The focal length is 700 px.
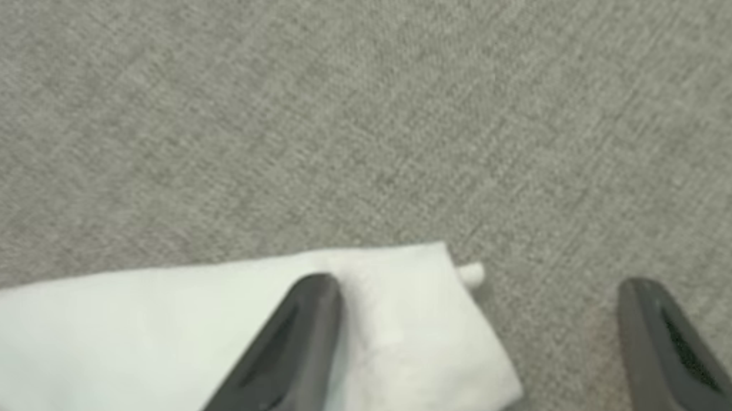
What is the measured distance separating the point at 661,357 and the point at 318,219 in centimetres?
5.9

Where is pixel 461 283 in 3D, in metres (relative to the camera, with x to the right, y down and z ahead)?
(0.014, 0.012, 0.103)

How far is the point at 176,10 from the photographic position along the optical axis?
0.476ft

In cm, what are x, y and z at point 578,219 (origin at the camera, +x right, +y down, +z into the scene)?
(3.3, 0.2, 10.6)

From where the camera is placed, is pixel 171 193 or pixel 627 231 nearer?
pixel 627 231

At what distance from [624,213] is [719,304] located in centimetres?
2.0

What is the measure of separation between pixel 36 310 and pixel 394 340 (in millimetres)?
59

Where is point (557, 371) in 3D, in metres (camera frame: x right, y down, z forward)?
(0.028, 0.024, 0.098)

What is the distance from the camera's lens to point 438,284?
0.105 m

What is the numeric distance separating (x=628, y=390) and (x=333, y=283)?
1.77 inches

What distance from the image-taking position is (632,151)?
0.108 meters

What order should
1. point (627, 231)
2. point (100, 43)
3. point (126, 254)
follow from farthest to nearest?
point (100, 43) > point (126, 254) > point (627, 231)

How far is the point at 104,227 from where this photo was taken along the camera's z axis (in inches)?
5.06

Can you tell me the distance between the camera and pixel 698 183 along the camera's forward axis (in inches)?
4.09

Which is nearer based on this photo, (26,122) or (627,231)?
(627,231)

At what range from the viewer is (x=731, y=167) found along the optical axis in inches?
4.08

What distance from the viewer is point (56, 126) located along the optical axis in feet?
0.464

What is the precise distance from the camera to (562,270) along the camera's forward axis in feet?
0.340

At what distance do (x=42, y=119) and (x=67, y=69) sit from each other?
0.011 m

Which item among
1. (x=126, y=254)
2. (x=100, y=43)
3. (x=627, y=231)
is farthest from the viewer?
(x=100, y=43)

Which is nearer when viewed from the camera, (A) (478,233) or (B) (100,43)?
(A) (478,233)

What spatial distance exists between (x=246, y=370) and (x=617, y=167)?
64mm

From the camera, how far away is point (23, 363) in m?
0.112
